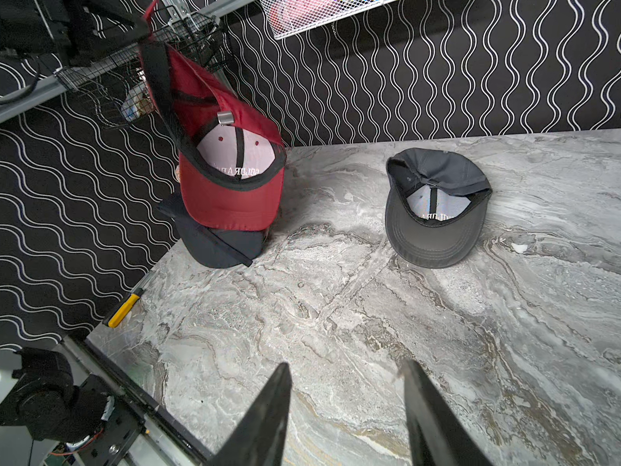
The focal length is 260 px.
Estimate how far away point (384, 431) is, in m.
0.307
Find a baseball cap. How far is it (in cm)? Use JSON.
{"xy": [439, 186], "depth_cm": 52.0}
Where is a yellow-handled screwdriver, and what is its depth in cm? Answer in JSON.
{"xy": [113, 319], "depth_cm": 57.2}
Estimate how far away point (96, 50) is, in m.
0.321
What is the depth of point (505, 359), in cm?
31.8
